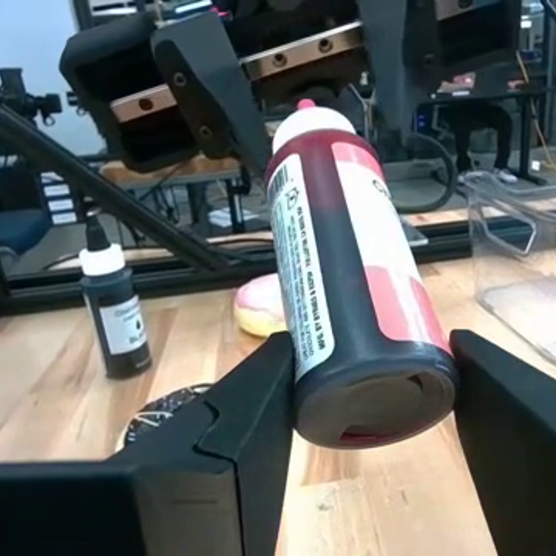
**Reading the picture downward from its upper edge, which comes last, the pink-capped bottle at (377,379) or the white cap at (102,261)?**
the pink-capped bottle

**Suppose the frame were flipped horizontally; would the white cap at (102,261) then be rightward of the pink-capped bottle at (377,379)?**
yes

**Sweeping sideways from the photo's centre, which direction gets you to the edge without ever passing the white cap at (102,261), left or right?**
right

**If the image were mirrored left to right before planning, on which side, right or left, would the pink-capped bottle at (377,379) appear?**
left

